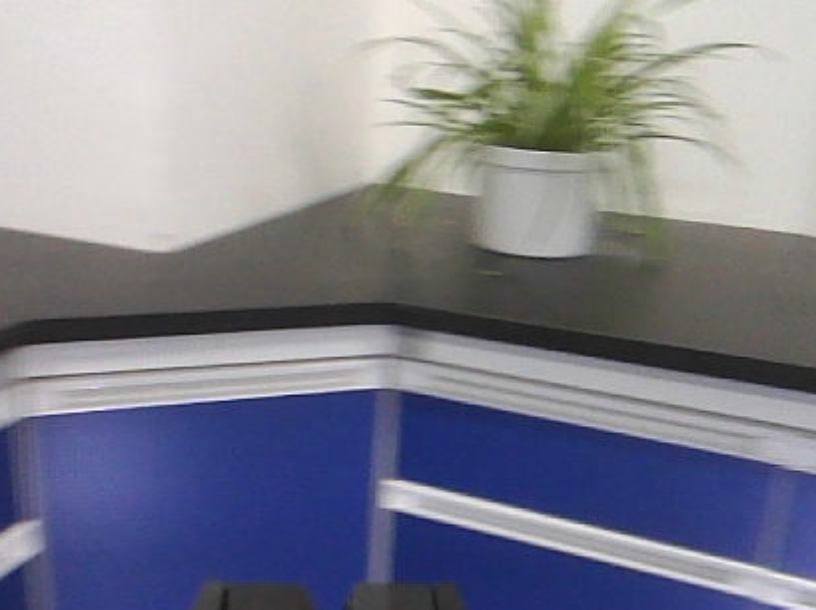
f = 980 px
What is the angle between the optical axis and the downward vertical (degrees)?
74°.
